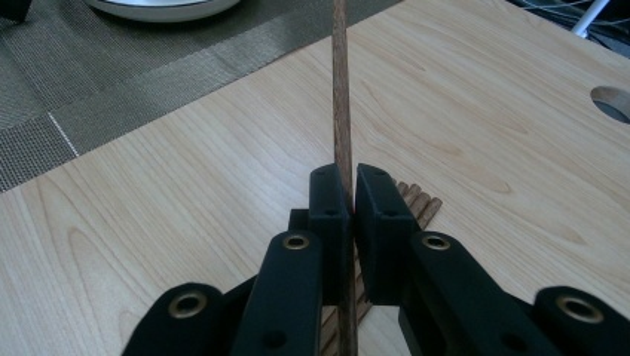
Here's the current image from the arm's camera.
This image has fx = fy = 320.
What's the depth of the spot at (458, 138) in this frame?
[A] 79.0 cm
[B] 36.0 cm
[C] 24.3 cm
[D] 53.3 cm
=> C
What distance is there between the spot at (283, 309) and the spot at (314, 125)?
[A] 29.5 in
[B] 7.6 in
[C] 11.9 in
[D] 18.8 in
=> B
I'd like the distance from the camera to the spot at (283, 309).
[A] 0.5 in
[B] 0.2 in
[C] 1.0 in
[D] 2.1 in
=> D
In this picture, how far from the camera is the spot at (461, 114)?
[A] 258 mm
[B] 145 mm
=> A
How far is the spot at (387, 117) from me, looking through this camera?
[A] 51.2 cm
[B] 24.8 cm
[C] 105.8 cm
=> B
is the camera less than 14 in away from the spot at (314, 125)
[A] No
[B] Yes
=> B
